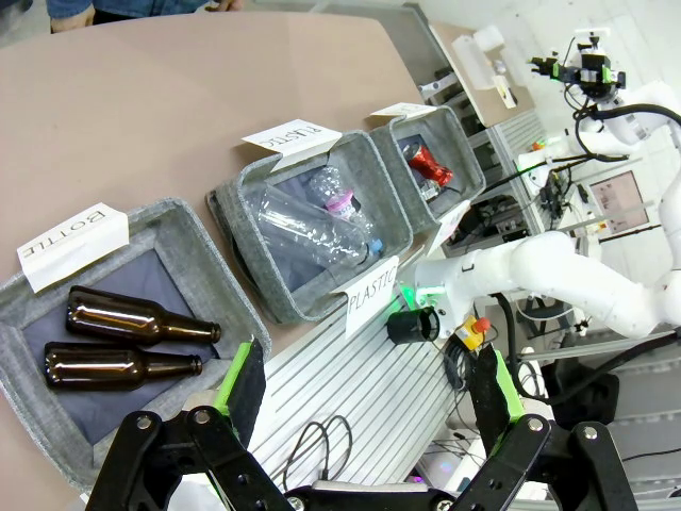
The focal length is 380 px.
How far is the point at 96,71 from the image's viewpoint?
368mm

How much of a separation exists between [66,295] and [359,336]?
46.4cm

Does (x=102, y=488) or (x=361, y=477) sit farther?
(x=361, y=477)

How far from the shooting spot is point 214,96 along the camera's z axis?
1.638 ft

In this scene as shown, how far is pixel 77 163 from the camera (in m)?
0.341

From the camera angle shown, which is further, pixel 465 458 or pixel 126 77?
pixel 465 458

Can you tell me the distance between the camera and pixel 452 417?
767 millimetres

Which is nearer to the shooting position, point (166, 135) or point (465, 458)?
point (166, 135)

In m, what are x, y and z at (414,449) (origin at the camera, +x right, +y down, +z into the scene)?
(0.125, 0.329, 0.670)

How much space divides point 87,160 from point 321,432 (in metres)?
0.494

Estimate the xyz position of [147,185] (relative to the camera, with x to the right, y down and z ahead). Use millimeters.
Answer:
(-237, -106, 402)

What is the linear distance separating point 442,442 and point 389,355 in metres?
0.225

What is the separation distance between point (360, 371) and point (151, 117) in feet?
1.665

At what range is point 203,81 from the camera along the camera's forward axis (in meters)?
0.491

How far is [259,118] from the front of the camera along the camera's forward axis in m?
0.550

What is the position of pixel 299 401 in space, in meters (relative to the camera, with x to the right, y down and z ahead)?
(-0.073, 0.188, 0.548)

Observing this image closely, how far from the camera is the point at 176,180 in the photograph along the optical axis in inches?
17.04

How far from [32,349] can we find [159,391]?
156 millimetres

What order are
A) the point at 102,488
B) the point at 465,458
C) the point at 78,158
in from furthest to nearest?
the point at 465,458 → the point at 78,158 → the point at 102,488

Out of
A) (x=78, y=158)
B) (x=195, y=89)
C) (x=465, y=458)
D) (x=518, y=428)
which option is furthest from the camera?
(x=465, y=458)

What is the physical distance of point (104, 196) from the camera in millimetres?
364

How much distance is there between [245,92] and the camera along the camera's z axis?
54.2cm

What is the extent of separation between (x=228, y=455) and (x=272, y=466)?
0.471 m
